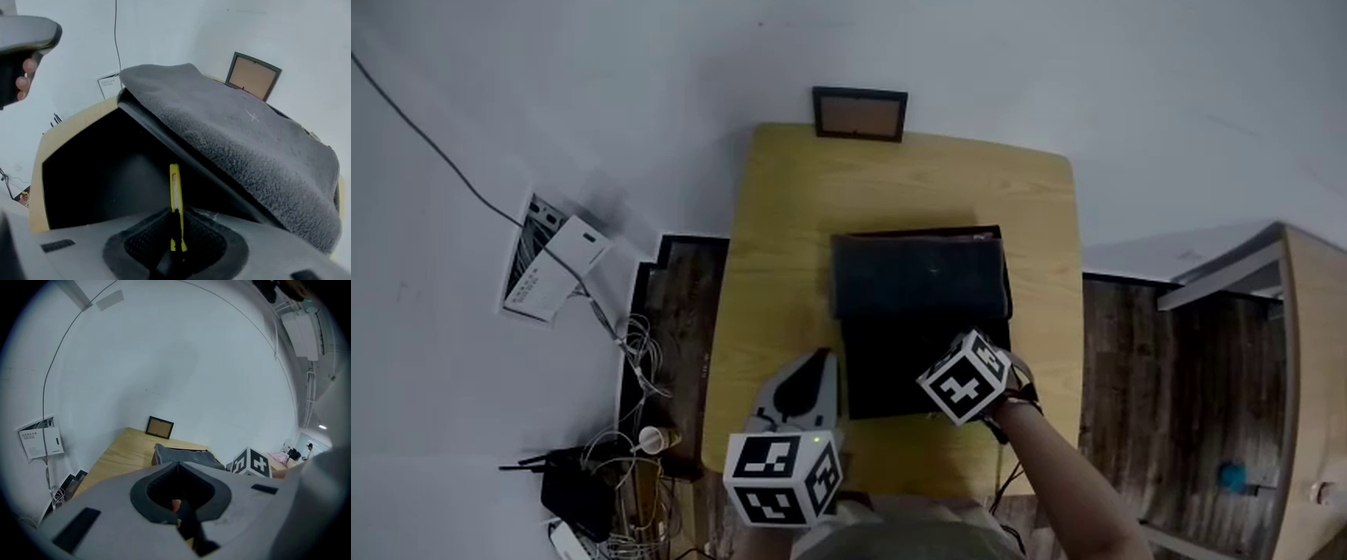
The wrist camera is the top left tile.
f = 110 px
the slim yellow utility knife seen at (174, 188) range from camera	10.9 cm
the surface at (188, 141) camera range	8.0 cm
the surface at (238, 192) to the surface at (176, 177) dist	6.8 cm
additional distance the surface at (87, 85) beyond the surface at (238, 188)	56.1 cm
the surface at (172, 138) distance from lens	9.1 cm
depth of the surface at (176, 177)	11.6 cm
